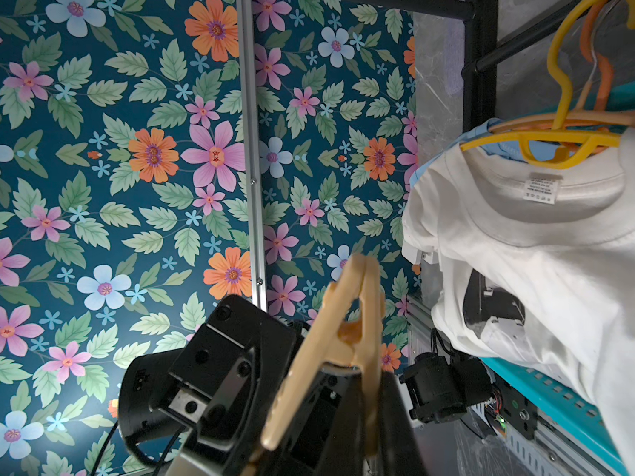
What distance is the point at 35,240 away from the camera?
0.641m

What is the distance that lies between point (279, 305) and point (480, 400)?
1.522 ft

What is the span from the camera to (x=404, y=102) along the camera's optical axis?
2.327ft

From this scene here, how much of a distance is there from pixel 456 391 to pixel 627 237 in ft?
1.151

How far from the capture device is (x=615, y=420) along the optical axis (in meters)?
0.140

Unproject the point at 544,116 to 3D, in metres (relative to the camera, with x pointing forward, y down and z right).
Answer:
(0.196, -0.089, 0.179)

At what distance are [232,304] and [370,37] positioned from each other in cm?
73.4

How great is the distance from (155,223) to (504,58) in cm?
69.6

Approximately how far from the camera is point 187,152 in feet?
2.158

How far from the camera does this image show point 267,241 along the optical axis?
706mm

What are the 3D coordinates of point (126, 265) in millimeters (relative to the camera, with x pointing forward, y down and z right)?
(666, 51, -382)

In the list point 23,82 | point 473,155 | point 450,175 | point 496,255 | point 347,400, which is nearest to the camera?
point 347,400

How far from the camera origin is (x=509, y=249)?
0.217 m

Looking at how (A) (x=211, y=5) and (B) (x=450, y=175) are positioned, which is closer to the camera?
(B) (x=450, y=175)

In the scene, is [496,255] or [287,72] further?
[287,72]

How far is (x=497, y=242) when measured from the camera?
23.1cm

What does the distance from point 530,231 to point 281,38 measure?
664mm

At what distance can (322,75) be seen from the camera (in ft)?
2.222

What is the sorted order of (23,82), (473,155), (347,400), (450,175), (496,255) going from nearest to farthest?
(347,400), (496,255), (473,155), (450,175), (23,82)

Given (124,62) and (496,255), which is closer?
(496,255)

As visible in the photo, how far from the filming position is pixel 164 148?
2.134 ft

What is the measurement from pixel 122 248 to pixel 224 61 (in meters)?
0.422

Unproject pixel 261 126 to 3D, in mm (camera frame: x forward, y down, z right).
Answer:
(673, -238, -121)
